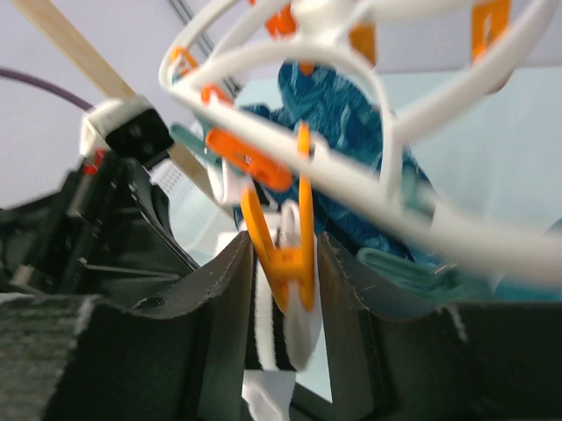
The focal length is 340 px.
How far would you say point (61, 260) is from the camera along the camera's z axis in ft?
0.62

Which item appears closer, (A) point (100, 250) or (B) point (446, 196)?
(A) point (100, 250)

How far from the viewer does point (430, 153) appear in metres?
0.65

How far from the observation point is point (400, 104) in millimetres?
738

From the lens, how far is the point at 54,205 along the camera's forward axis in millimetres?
198

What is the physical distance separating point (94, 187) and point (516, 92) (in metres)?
0.74

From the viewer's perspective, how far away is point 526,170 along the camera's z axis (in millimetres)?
554

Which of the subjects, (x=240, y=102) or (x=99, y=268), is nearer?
(x=99, y=268)

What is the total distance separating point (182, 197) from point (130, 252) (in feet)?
2.23

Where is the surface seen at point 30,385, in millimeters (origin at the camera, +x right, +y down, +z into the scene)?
(-25, 20, 37)

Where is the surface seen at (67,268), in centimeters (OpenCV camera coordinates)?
(-10.9, 3.7, 18.8)

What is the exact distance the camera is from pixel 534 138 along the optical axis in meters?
0.58

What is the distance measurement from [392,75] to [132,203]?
746 mm

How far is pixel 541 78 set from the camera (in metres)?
0.63

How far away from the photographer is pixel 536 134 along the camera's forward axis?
57.9cm

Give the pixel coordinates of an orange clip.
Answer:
[281,267]

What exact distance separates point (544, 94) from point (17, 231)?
2.594 feet

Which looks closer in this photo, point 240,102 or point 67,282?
point 67,282
